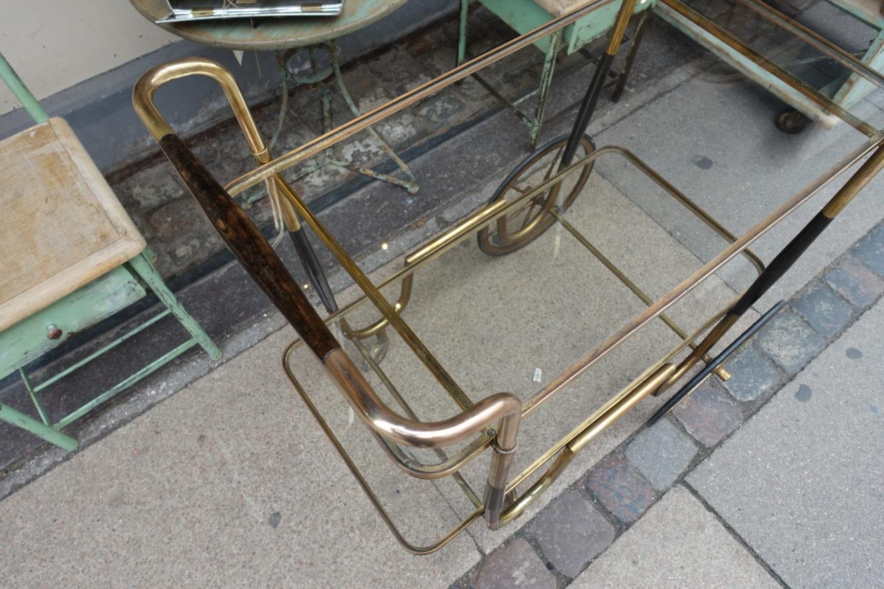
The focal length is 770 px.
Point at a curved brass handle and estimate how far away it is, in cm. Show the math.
Location: (302, 307)
Edges: (136, 84), (501, 509)
Span in the image = √((501 - 136)² + (509 - 84)²) = 560 px
Physical span ≈ 57.6 cm
Depth = focal length · physical span / span in the image = 770 · 57.6 / 560 = 79.2 cm
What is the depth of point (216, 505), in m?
1.507
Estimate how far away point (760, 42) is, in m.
1.315
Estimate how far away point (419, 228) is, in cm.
187.2
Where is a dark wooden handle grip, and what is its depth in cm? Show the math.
Location: (249, 248)
Edges: (164, 136), (329, 350)
Span in the image = √((329 - 164)² + (350 - 136)²) = 270 px
Physical span ≈ 28.0 cm
Depth = focal length · physical span / span in the image = 770 · 28.0 / 270 = 79.9 cm
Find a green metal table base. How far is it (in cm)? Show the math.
Location: (327, 117)
Edges: (283, 52), (410, 194)
Span in the image = √((410 - 283)² + (194 - 52)²) = 191 px
Physical span ≈ 46.5 cm
Depth = focal length · physical span / span in the image = 770 · 46.5 / 191 = 187.5 cm
